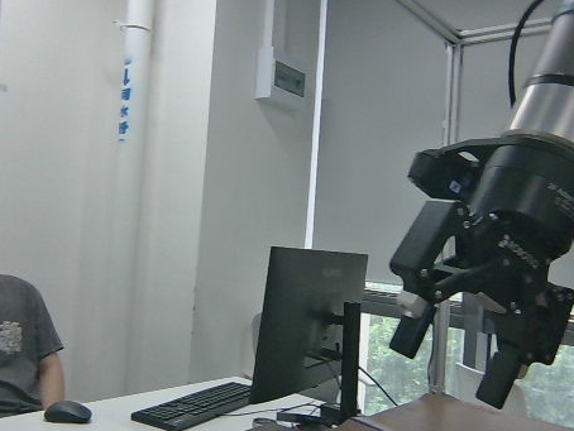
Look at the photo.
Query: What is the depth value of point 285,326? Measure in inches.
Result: 47.7 in.
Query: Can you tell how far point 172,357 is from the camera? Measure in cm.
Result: 258.1 cm.
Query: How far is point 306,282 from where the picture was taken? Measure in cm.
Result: 127.3 cm.
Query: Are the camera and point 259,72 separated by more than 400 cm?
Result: No.
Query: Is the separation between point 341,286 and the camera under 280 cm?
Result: Yes.
